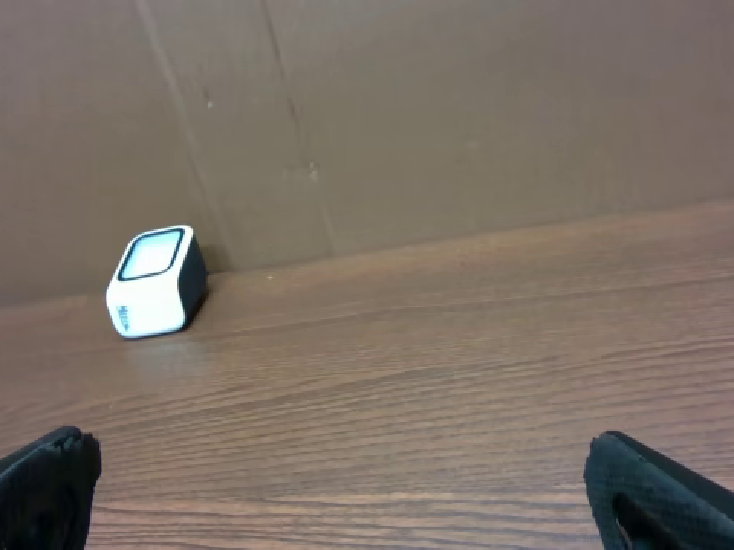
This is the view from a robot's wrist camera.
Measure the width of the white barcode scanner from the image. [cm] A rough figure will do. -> 12
